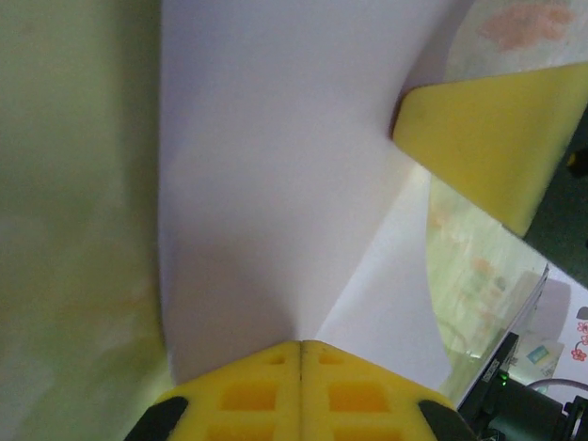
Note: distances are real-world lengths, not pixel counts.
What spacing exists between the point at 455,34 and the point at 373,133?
1.92 inches

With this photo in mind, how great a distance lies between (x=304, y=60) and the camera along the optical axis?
6.5 centimetres

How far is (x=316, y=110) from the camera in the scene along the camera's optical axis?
71mm

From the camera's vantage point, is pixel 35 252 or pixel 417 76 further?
pixel 417 76

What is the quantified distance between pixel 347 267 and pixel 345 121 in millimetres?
39

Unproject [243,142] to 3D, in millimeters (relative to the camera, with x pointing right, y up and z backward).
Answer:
(-8, 13, -61)

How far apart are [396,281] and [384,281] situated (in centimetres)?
1.0

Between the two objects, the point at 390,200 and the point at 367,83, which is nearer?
the point at 367,83

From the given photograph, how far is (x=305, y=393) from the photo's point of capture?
0.065 m

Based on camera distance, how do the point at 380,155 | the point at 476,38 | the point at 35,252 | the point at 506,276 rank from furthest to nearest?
the point at 506,276 → the point at 476,38 → the point at 380,155 → the point at 35,252

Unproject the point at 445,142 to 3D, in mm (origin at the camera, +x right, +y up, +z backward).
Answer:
(35, 18, -85)

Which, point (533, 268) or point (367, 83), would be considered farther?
point (533, 268)

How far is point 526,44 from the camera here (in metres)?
0.164

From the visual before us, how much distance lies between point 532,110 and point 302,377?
2.68 inches

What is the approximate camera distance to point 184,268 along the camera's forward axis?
6.0cm

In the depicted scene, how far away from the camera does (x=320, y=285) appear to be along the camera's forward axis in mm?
91

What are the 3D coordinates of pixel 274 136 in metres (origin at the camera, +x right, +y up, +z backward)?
(-0.003, 0.015, -0.065)

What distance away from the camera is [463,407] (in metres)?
0.337

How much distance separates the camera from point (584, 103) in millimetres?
66

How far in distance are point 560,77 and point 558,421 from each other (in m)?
0.395

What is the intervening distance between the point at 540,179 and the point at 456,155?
0.018 meters

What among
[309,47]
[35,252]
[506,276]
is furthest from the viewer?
[506,276]

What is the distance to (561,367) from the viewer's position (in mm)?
615
